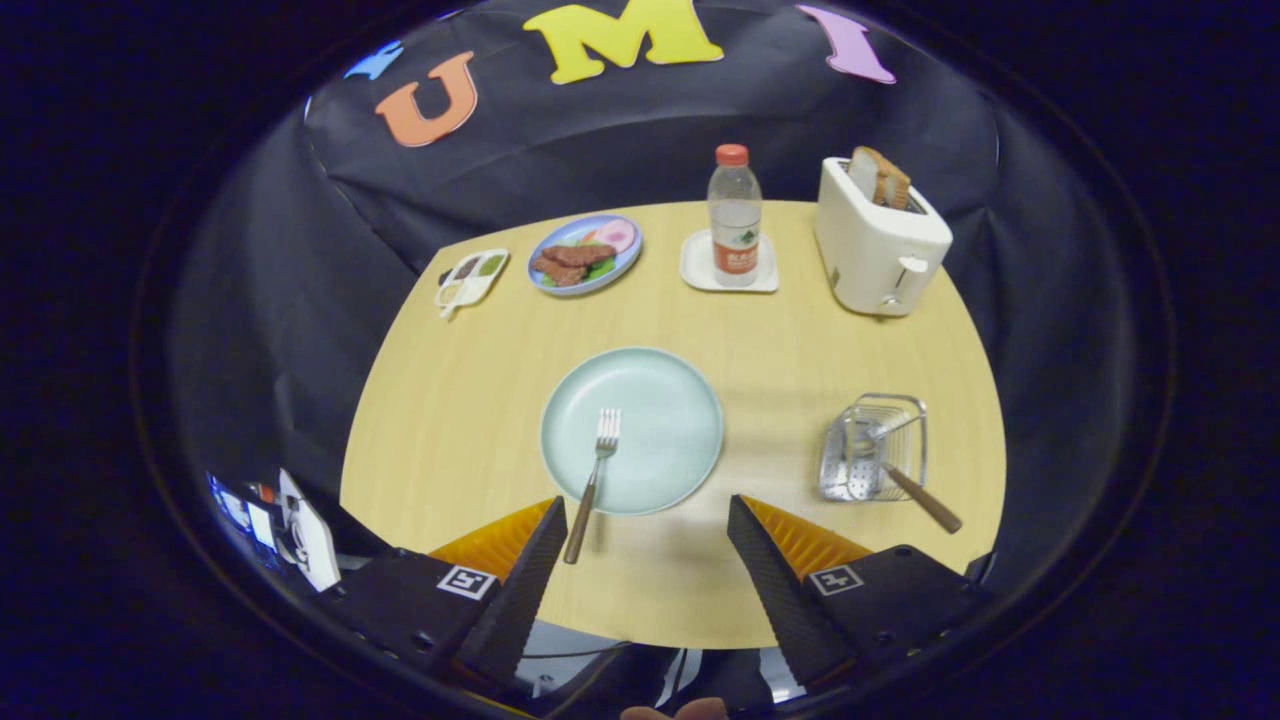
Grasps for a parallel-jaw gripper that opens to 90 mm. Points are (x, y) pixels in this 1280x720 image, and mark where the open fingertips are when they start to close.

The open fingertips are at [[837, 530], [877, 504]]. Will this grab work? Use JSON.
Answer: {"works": false, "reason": "misses"}

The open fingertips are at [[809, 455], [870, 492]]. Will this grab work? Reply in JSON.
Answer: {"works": false, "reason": "blocked"}

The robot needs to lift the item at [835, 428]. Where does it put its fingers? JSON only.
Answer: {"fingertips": [[813, 457], [870, 477]]}

